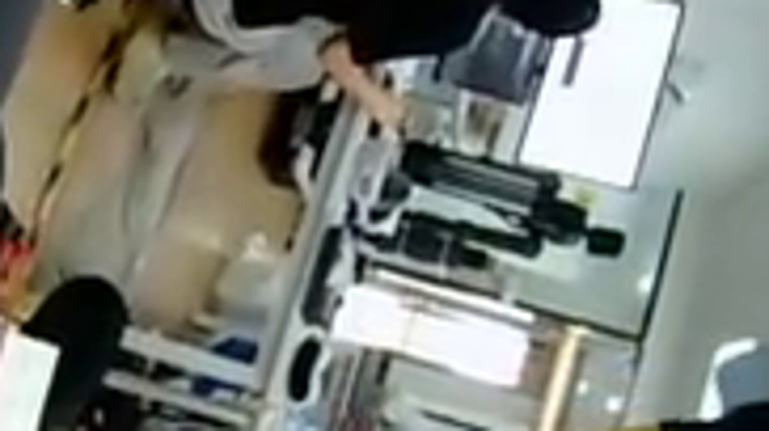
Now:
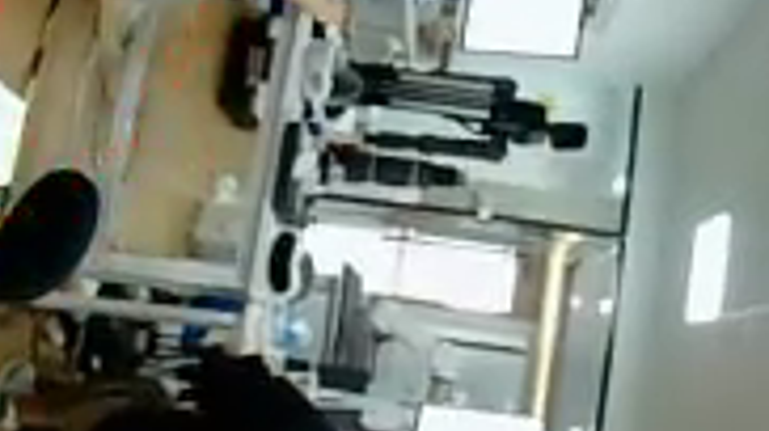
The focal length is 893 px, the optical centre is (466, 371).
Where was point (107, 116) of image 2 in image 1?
[146, 174]
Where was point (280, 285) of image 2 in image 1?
[299, 394]
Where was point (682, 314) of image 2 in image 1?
hidden
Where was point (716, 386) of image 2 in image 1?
out of view
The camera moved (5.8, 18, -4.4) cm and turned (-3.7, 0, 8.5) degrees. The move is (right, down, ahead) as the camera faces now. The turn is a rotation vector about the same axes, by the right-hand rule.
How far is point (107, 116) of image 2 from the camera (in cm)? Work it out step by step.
In image 1: (146, 174)
Lens distortion: too large to triangulate
Estimated depth ≈ 263.3 cm
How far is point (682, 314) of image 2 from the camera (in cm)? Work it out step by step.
In image 1: hidden, so can't triangulate
Estimated depth ≈ 539.3 cm
